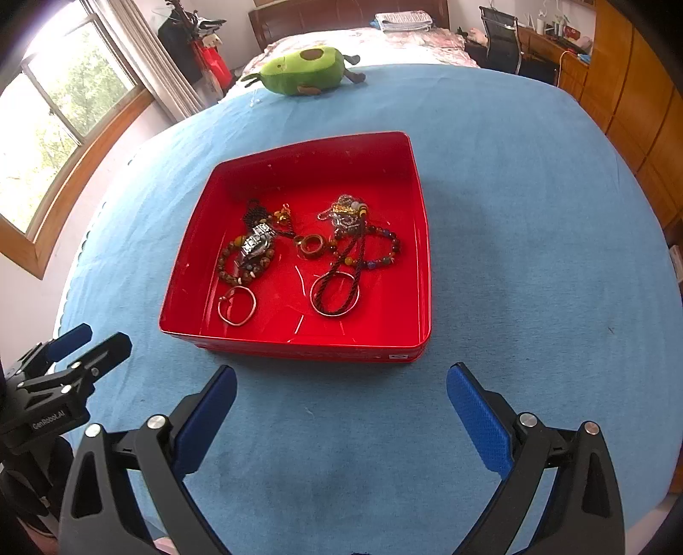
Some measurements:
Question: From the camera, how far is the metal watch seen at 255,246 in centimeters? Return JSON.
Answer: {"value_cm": 27.7}

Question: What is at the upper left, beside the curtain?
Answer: It is a window with a wooden frame.

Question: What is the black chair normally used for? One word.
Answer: Sitting

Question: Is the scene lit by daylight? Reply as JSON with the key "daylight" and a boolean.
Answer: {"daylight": true}

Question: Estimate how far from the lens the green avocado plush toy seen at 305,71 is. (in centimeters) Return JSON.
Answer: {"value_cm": 37.7}

